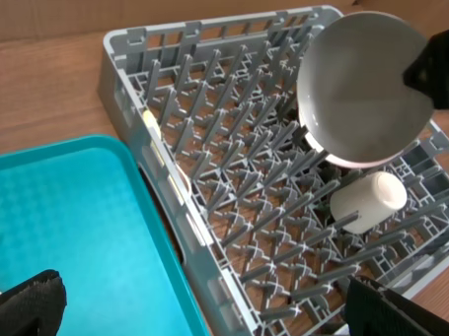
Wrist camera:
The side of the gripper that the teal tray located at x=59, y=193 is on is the left.
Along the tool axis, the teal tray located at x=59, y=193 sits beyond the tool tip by 0.30m.
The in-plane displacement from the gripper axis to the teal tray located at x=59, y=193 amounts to 0.19m to the left and 0.14m down.
